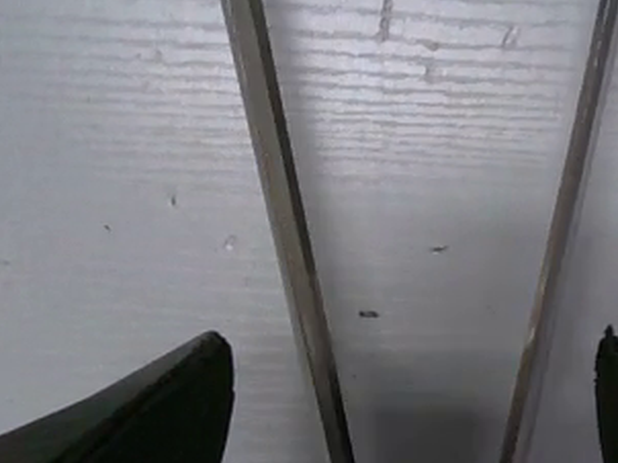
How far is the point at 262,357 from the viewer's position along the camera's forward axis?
18.9 centimetres

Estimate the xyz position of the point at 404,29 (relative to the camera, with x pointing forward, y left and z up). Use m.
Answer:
(0.178, -0.021, 0.044)

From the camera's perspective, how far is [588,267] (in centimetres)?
17.3

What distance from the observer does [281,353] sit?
188mm

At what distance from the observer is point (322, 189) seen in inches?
7.23

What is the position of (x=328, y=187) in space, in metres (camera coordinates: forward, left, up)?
(0.183, -0.005, 0.010)

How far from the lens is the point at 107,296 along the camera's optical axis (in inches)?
7.67

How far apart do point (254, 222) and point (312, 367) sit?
0.117 ft

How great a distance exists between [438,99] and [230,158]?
49 millimetres

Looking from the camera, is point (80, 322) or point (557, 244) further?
point (80, 322)

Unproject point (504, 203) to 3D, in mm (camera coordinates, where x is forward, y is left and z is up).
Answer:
(176, -44, 6)

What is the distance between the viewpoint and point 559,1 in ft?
0.560

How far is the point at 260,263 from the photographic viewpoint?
18.7 cm

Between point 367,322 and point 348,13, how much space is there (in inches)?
2.72

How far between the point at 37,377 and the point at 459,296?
101 mm

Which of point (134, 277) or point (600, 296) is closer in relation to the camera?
point (600, 296)

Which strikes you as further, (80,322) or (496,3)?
(80,322)

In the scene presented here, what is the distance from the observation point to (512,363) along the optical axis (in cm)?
17.8

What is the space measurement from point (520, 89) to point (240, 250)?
7.3 centimetres

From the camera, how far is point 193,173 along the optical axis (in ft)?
0.620
